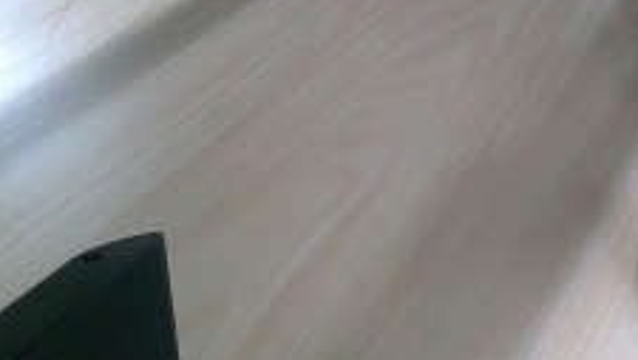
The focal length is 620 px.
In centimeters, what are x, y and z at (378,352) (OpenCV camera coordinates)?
(1.9, 5.5, 19.4)

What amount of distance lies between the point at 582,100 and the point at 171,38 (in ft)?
0.61

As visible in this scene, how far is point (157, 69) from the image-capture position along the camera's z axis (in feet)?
0.91

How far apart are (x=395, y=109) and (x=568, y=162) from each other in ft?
0.25

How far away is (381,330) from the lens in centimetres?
19.9

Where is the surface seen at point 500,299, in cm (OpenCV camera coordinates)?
(6.3, 4.1, 20.5)

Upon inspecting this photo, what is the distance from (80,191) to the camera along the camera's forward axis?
9.24 inches

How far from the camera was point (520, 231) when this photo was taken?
22.3cm

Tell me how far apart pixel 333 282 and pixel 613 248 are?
106 millimetres

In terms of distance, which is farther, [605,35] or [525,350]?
[605,35]

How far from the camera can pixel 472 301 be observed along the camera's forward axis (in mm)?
205

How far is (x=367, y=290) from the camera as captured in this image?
0.21 m

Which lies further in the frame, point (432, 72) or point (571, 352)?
point (432, 72)

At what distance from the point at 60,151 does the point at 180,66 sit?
0.06m

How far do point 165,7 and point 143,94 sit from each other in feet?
0.20

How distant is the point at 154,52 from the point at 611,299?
0.21 metres

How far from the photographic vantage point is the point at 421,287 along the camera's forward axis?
0.683 feet

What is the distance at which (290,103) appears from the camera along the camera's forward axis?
10.43 inches

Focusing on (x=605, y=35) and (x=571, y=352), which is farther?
(x=605, y=35)

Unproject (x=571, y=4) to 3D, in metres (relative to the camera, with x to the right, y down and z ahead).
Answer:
(0.133, -0.093, 0.316)

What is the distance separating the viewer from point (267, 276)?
0.21 meters
